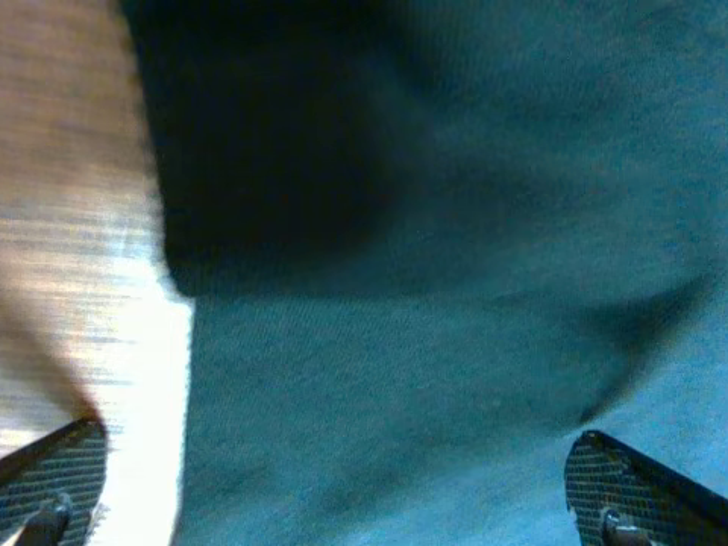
In camera coordinates, the spot at (454, 31) has a depth of 0.064 m.
In camera coordinates, the spot at (244, 463) has a depth of 0.103 m.
In camera coordinates, the spot at (342, 316) has a depth of 0.087 m.
In camera coordinates, the spot at (67, 158) has a depth of 0.064 m.
